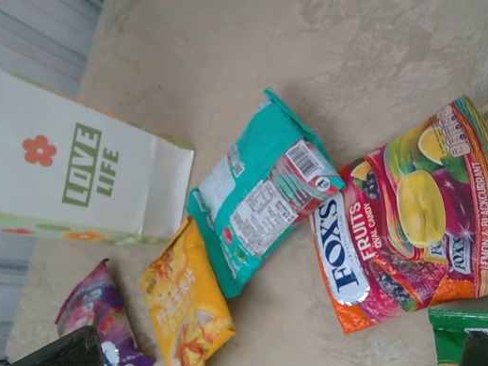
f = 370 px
Q: Swinging the camera to the right, is the purple snack packet near (93, 303) lost from view earlier or later than the middle of the current shot? Format: JSON
A: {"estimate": "earlier"}
Q: Tapping the purple snack packet near (93, 303) on its left side as the camera sees it: will that move the purple snack packet near (93, 303) away from the orange packet near (191, 320)? Format: JSON
A: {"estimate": "no"}
Q: After an up-down flip of the picture, where would the orange packet near (191, 320) sit relative to the teal packet near (273, 178): left or right? Format: JSON
A: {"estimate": "left"}
